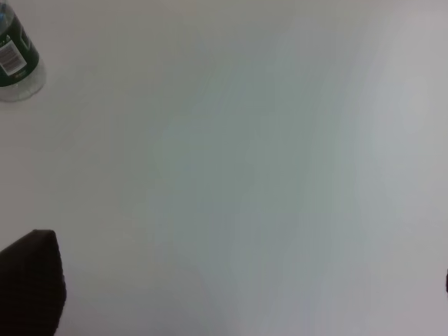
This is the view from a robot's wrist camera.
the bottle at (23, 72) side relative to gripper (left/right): Left
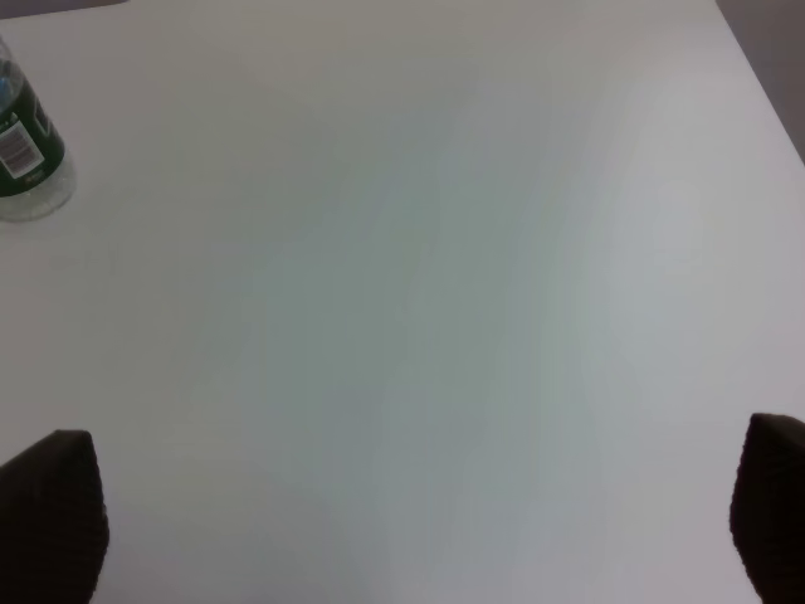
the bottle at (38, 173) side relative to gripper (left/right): Left
